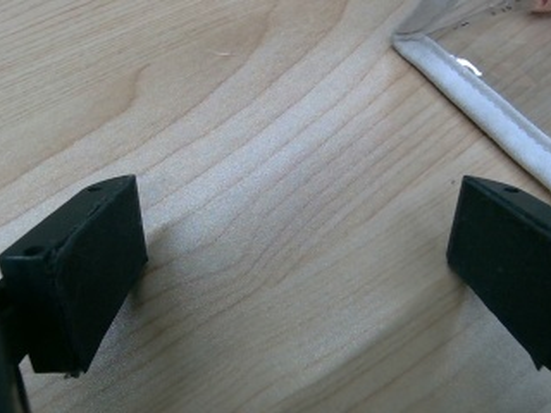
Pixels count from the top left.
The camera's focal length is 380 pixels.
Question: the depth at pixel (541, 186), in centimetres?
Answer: Maybe 11.0 cm.

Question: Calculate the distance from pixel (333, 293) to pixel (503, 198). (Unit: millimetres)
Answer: approx 45 mm

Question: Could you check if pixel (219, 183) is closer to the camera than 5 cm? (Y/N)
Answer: N

